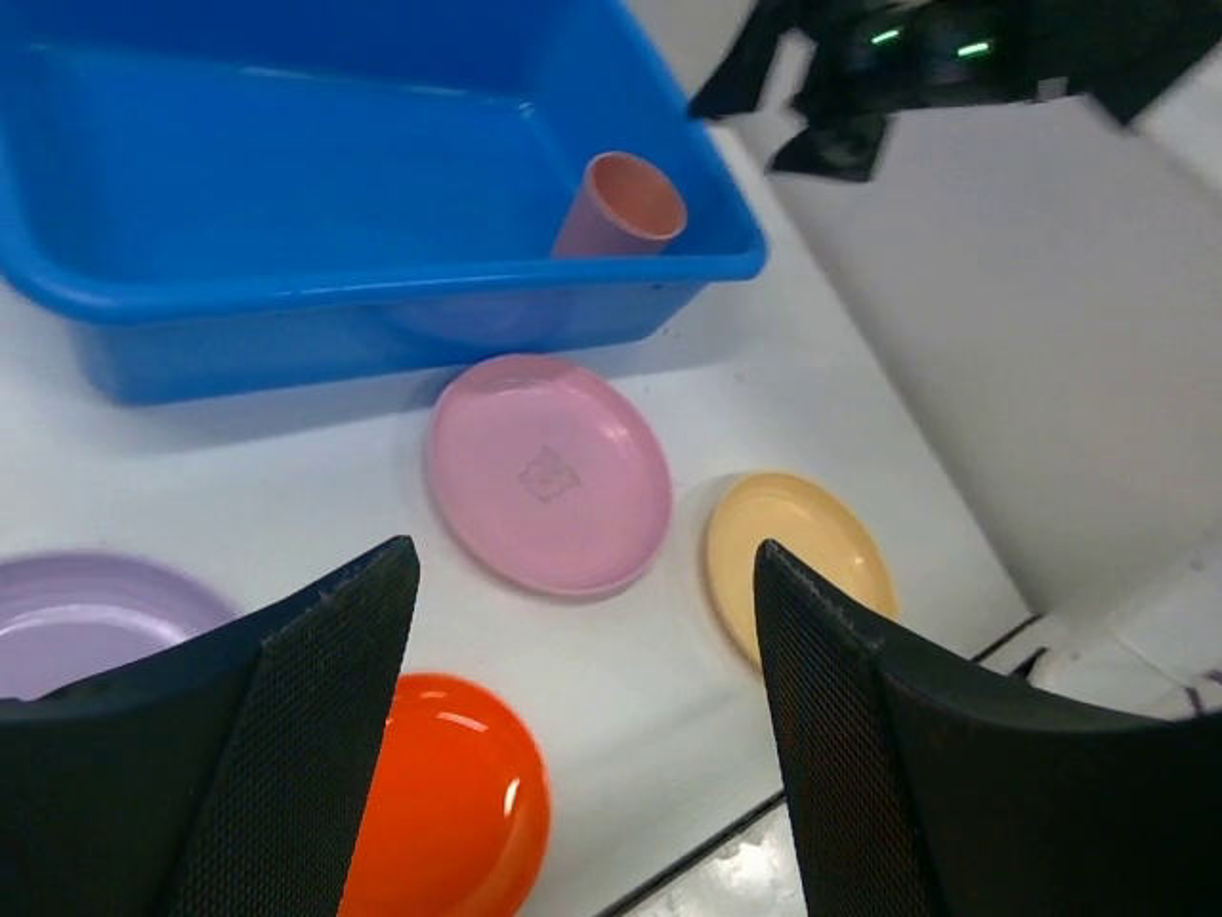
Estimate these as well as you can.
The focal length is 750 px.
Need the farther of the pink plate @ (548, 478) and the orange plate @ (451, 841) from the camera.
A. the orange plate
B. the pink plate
B
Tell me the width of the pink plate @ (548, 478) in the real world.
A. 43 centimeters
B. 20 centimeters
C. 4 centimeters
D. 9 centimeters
B
